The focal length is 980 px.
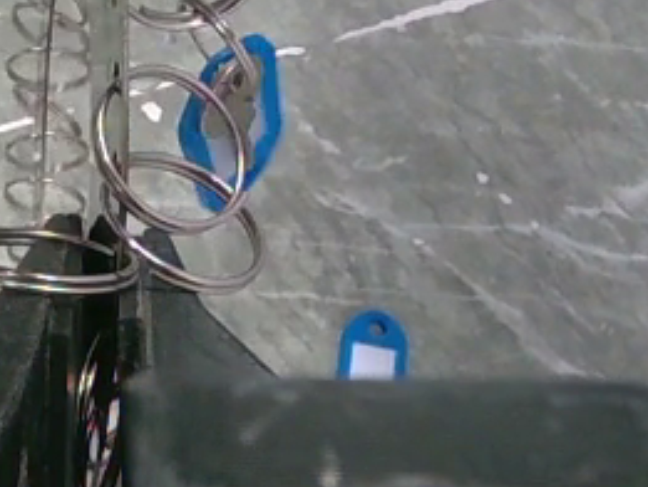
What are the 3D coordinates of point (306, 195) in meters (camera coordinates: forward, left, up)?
(0.353, 0.007, 0.018)

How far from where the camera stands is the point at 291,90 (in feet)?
1.19

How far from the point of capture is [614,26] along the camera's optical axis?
15.62 inches

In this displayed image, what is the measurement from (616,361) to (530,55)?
0.12 metres

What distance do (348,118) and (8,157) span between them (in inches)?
4.93

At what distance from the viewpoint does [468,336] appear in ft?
1.14

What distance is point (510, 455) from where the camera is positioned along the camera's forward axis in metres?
0.04

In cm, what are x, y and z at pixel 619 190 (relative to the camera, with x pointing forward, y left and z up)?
(37.4, -10.5, 2.0)

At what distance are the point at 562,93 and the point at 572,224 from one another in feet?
0.17

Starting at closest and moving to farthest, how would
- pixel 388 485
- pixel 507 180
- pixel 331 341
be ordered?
pixel 388 485, pixel 331 341, pixel 507 180

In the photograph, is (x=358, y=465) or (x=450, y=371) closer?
(x=358, y=465)

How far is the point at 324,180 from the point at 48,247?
235 mm

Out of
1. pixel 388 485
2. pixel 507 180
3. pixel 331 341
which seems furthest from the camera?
pixel 507 180

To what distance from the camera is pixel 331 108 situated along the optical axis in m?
0.36

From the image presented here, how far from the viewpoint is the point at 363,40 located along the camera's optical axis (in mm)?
376

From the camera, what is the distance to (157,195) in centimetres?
34.6

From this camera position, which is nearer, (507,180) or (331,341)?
(331,341)

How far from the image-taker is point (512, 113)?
14.85 inches

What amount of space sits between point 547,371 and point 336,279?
75 mm

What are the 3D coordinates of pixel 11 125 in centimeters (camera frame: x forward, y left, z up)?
(34.1, 11.3, 4.2)

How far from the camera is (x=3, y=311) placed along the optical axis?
0.334 ft

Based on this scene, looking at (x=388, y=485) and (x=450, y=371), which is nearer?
(x=388, y=485)

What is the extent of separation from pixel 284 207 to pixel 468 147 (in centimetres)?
7.3
